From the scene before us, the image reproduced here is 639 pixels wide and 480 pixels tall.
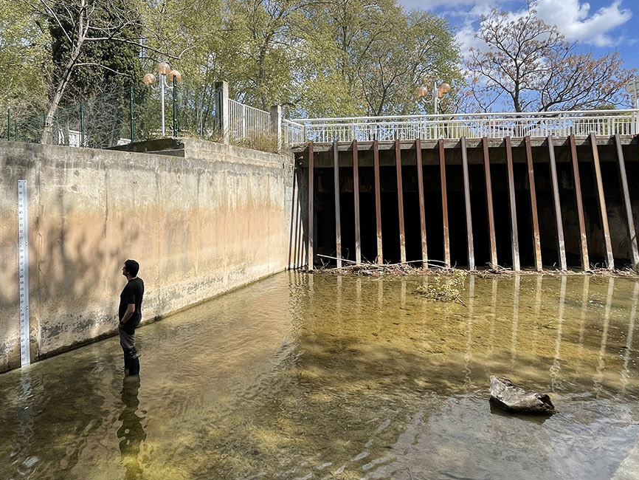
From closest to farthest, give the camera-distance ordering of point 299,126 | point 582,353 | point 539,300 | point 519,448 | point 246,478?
point 246,478, point 519,448, point 582,353, point 539,300, point 299,126

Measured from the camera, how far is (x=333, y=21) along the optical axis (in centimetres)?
2497

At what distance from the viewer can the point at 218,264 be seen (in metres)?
9.52

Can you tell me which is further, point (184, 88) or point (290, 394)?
point (184, 88)

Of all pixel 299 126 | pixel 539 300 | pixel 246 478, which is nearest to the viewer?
pixel 246 478

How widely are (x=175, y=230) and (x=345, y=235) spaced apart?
9056mm

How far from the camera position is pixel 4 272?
195 inches

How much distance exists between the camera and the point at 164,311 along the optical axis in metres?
7.81

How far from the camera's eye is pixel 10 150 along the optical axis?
16.1 feet

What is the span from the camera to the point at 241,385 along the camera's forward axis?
208 inches

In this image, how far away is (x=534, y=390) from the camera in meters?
5.56

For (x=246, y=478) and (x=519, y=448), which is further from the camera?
(x=519, y=448)

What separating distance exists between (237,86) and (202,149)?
14167 millimetres

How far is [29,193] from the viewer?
5.21m

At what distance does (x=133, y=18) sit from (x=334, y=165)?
25.9 feet

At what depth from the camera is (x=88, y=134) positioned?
1072 centimetres

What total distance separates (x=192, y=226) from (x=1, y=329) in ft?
12.9

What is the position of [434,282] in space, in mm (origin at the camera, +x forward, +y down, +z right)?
(11959, 1014, 2853)

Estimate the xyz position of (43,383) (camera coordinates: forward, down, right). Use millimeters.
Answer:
(4939, 1650, -3223)

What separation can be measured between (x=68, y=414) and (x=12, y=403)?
28.1 inches

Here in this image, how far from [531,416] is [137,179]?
6.15 meters

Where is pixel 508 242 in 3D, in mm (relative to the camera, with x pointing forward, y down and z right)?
(17371, -33, 6833)

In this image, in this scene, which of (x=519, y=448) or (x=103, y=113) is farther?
(x=103, y=113)
